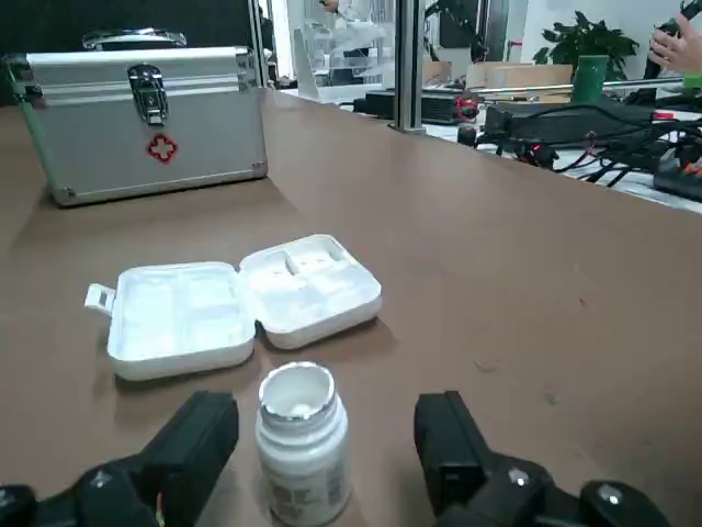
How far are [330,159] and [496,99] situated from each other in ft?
2.531

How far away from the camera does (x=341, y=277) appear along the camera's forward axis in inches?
10.95

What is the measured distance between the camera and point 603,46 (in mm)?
3216

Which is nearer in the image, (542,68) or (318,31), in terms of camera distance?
(542,68)

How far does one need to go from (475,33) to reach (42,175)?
1.516 m

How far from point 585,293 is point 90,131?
0.504 meters

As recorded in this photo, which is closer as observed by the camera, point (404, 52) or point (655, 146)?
point (655, 146)

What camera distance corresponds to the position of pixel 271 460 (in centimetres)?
13.9

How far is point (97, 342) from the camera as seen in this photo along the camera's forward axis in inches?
10.26

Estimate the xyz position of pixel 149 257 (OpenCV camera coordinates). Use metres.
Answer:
(-0.177, -0.009, 0.366)

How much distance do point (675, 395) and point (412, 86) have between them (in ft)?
2.313

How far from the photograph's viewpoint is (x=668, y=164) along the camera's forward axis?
19.62 inches

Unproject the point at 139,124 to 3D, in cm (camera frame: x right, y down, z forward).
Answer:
(-24.1, -16.1, 47.4)

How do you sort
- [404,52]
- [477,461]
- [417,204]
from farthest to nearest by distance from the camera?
[404,52], [417,204], [477,461]

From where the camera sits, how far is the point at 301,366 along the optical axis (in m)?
0.156

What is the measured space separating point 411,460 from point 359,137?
2.277ft

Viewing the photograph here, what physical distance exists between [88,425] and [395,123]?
0.756 metres

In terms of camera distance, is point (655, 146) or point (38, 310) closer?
point (38, 310)

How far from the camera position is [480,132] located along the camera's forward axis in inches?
32.90

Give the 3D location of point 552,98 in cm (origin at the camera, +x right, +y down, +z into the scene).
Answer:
(51.8, -44.4, 110.3)

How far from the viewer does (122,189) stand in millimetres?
495

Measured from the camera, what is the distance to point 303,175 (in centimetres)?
57.8

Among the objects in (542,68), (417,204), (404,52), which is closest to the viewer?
(417,204)
